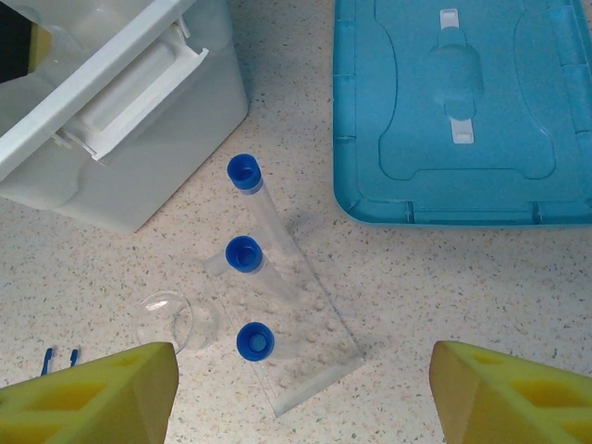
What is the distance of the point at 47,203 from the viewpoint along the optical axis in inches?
9.95

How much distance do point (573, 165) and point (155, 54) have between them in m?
0.352

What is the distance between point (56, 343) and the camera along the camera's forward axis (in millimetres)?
328

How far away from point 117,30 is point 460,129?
417 millimetres

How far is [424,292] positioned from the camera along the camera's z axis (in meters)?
0.305

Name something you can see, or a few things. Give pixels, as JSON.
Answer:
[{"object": "small clear rack", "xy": [319, 355]}]

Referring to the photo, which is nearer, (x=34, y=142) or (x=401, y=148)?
(x=34, y=142)

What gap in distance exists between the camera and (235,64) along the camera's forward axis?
1.027 feet

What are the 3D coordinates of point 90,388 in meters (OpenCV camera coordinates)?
(-0.040, 0.032, 0.070)

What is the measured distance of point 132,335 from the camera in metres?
0.322

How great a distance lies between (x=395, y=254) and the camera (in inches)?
12.50

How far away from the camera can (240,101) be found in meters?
0.351

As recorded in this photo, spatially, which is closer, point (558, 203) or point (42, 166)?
point (42, 166)

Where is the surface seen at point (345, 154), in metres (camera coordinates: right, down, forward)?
(0.047, -0.069, 0.351)

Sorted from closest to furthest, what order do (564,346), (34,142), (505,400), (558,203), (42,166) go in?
(505,400) → (34,142) → (42,166) → (564,346) → (558,203)

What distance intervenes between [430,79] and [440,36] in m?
0.056

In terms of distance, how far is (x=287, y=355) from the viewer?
301mm

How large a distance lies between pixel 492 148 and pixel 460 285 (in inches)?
5.24
